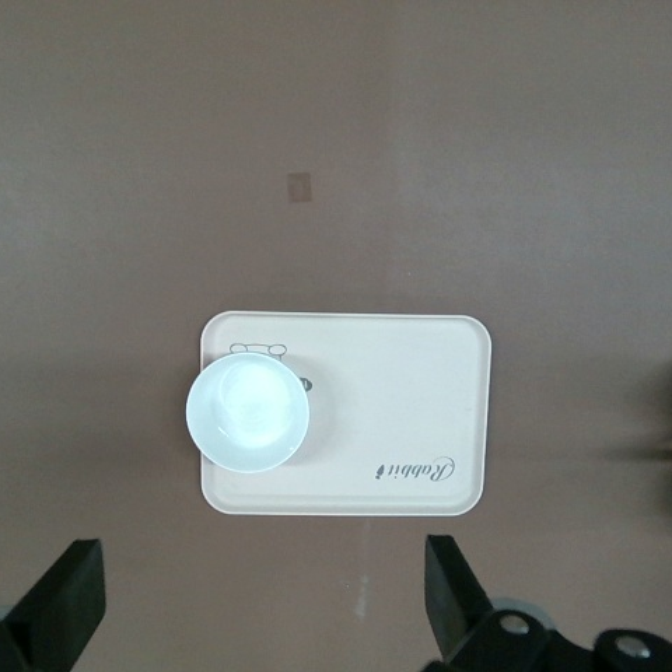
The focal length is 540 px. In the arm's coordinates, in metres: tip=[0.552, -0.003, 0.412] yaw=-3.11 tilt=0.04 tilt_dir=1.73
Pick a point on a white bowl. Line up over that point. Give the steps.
White bowl: at (248, 405)
Where the gripper would land: (290, 352)
Offset right in the picture ≈ -0.044 m
Offset up in the picture ≈ -0.053 m
Picture right, in the arm's axes = (cos(yaw), sin(yaw)) = (cos(-3.11), sin(-3.11)) = (-1.000, -0.032)
Picture up, in the arm's axes = (-sin(yaw), cos(yaw)) = (0.032, -1.000)
Move = offset right × picture right + offset up × picture up = -0.044 × (-1.000, -0.032) + (-0.053) × (0.032, -1.000) = (0.042, 0.054) m
New position = tip + move = (0.552, -0.003) + (0.042, 0.054) = (0.594, 0.051) m
Distance to move = √(0.042² + 0.054²) = 0.068 m
Lined up before the move (within 0.02 m)? 0.068 ≥ 0.02, so no
